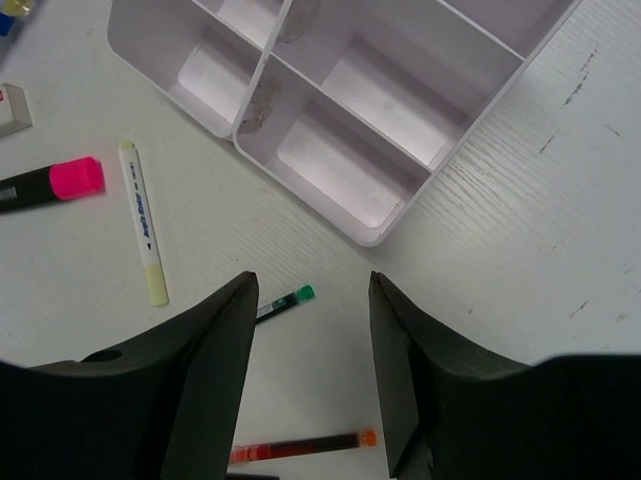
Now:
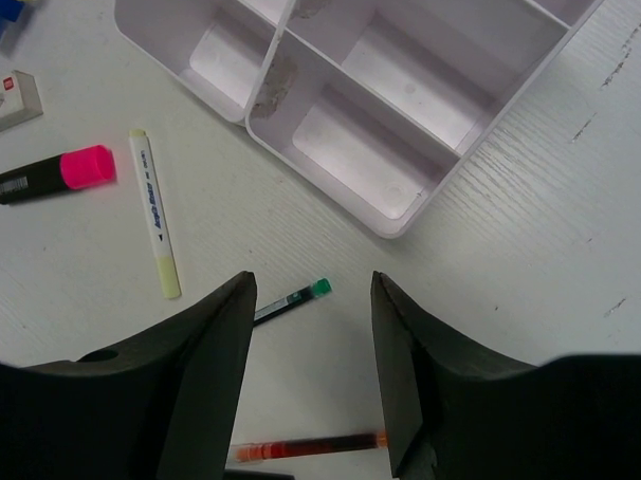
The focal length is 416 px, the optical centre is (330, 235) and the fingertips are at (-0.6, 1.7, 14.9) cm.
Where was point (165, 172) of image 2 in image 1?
[153, 183]
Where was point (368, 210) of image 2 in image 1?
[349, 220]
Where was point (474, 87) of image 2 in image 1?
[447, 104]
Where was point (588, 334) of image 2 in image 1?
[555, 335]
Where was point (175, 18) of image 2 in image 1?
[164, 37]
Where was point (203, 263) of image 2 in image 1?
[191, 271]
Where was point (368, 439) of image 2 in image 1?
[352, 439]
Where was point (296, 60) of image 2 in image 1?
[281, 81]
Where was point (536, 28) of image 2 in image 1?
[500, 54]
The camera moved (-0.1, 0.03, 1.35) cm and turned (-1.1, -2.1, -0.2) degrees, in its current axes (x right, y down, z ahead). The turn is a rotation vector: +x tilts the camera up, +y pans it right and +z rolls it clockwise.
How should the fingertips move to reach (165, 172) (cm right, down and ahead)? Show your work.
Match in image 1: (153, 183)
Lens distortion: small
With the camera's turn undone = (153, 183) rotated by (1.1, 2.1, 0.2) degrees = (171, 175)
Parallax in x = 171 − 165 = 6 px, too small to triangulate
Estimated depth ≈ 29.6 cm
Right of the camera = (x − centre x) × depth / focal length = (165 − 330) × 29.6 / 416 = -11.7 cm
Down from the camera = (y − centre y) × depth / focal length = (172 − 235) × 29.6 / 416 = -4.5 cm
Offset = (right, down, depth) − fingertips = (-11.7, -4.5, 29.6) − (-0.6, 1.7, 14.9) = (-11.1, -6.2, 14.7) cm
Between the fingers? no
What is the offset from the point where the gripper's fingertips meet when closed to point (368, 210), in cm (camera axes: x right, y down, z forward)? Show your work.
Match in image 1: (349, 220)
Lens distortion: small
With the camera's turn undone = (349, 220) rotated by (1.1, 2.1, 0.2) degrees = (364, 212)
Parallax in x = 364 − 368 = -4 px, too small to triangulate
Estimated depth ≈ 23.8 cm
Right of the camera = (x − centre x) × depth / focal length = (368 − 330) × 23.8 / 416 = 2.2 cm
Down from the camera = (y − centre y) × depth / focal length = (210 − 235) × 23.8 / 416 = -1.4 cm
Offset = (right, down, depth) − fingertips = (2.2, -1.4, 23.8) − (-0.6, 1.7, 14.9) = (2.8, -3.1, 8.9) cm
Between the fingers? no
